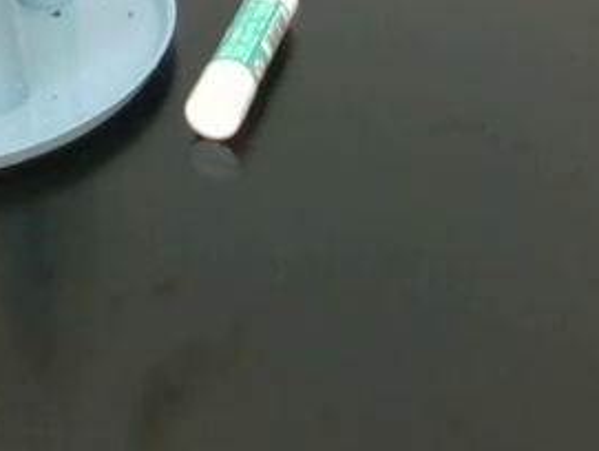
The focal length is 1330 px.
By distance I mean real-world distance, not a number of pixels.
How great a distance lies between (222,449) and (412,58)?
21.4 cm

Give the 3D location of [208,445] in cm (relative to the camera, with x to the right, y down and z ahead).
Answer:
(-2.5, 6.1, 37.3)

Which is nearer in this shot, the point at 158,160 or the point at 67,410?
the point at 67,410

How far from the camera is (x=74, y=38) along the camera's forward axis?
53.4cm

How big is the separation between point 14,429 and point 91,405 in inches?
0.88

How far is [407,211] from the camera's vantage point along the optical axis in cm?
45.5

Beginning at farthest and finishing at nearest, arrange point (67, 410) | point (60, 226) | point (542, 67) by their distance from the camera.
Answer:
point (542, 67)
point (60, 226)
point (67, 410)

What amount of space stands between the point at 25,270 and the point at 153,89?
0.110 meters

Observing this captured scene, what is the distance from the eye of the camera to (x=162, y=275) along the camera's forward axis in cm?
42.5

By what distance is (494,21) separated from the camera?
21.79 inches

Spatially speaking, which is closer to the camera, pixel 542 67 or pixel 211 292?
pixel 211 292

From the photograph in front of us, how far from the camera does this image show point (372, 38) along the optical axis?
54.0 cm

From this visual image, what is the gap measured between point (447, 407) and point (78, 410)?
0.347ft

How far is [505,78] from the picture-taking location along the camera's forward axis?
1.708ft

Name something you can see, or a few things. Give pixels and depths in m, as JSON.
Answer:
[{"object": "stand", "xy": [43, 116], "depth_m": 0.487}]

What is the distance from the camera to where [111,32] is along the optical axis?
1.765 ft

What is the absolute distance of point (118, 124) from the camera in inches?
19.23

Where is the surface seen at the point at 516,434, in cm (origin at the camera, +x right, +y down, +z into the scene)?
(6.1, 5.9, 38.1)
